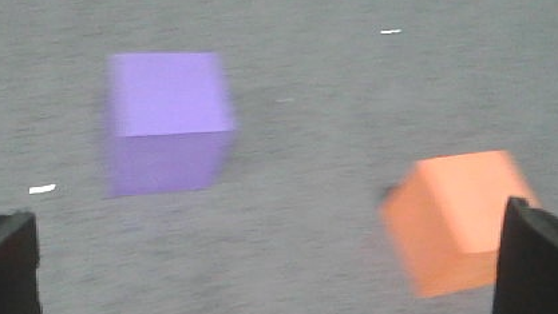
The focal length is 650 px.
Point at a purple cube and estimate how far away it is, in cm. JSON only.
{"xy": [171, 120], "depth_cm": 35.8}
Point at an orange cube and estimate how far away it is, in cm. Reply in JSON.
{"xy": [442, 214], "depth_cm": 37.1}
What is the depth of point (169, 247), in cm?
37.4
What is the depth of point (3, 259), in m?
0.093
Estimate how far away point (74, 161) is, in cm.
39.7
